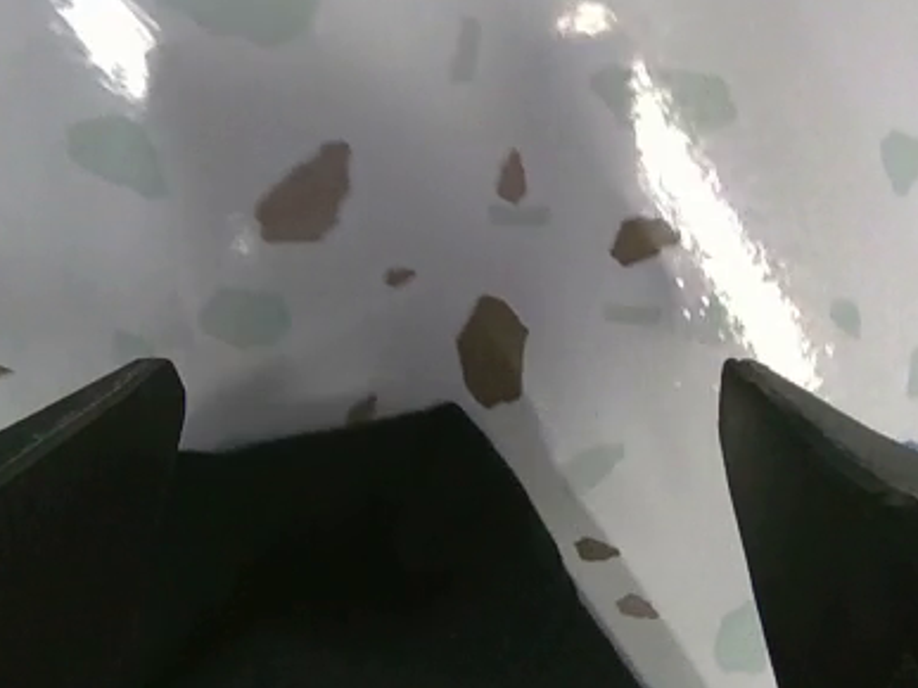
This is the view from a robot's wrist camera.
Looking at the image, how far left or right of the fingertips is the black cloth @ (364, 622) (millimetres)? left: 18
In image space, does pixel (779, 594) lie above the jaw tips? no
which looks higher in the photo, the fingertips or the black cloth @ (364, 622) the fingertips
